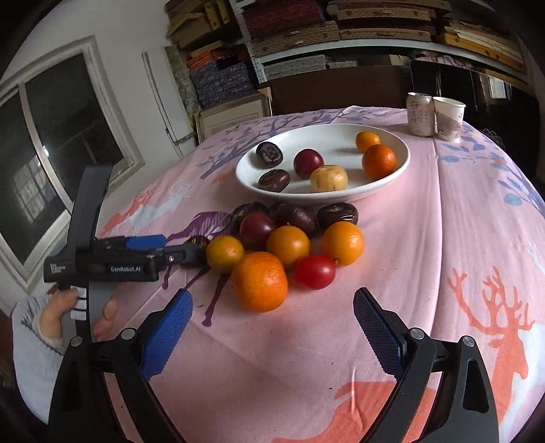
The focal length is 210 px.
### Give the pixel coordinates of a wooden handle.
No wooden handle in view, so I can't say.

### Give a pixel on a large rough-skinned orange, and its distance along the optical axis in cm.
(260, 281), 13.7cm

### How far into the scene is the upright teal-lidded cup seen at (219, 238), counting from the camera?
This photo doesn't show any upright teal-lidded cup.

